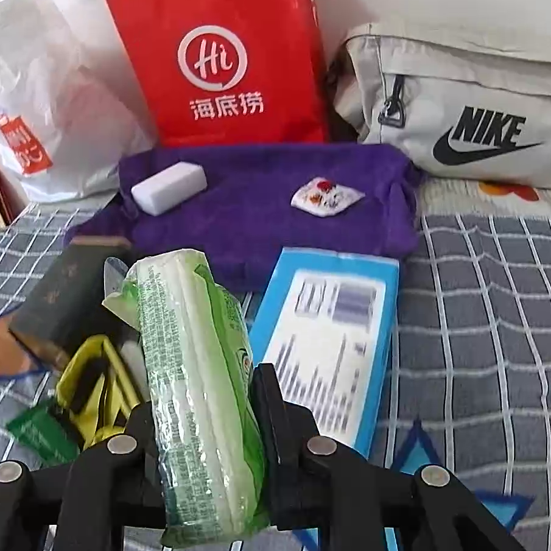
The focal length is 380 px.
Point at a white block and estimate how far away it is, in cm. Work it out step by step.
Pixel: (171, 186)
Endpoints: (138, 205), (203, 169)
Size in the image = √((203 − 138)² + (205 − 169)²) = 74 px
Real size ≈ 9.0 cm
Distance = focal length × real size / size in the image = 380 × 9.0 / 74 = 46.2 cm
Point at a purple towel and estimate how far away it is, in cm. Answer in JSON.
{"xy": [243, 222], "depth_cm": 40.1}
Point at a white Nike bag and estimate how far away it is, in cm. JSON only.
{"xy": [469, 103], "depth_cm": 31.0}
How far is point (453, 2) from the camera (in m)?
0.326
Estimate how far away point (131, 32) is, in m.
0.387
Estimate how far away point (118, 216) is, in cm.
43.5
